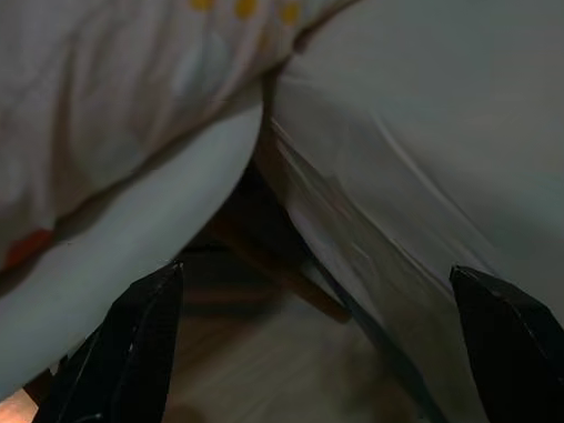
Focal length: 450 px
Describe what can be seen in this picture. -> This is a dim view looking down into a gap between pale, soft-looking surfaces, with dotted fabric at the upper left and a large light sheet-like surface on the right. A brownish bar and a lighter floor-like area show in the shadows below. Two black gripper fingers reach in from the lower left and lower right.
Please determine how far apart point (350, 104) and the point near (281, 404) are. [inches] Round it. -> 20 in
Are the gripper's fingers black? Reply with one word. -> Yes
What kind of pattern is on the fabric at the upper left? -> It is pale with scattered dots, including some yellow ones.
